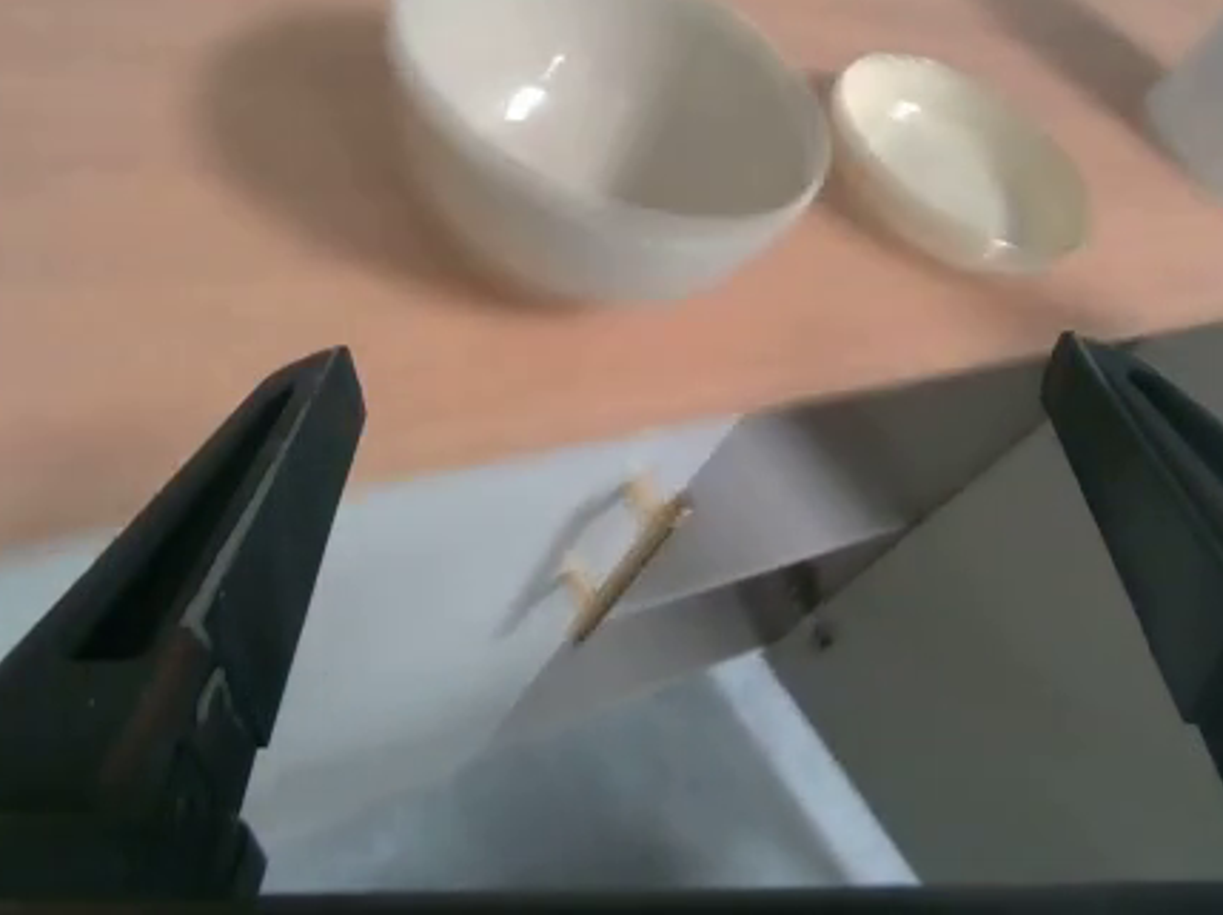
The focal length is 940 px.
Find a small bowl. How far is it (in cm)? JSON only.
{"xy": [962, 175], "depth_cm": 44.1}
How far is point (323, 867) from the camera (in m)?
0.834
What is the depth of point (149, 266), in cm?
23.2
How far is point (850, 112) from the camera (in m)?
0.405
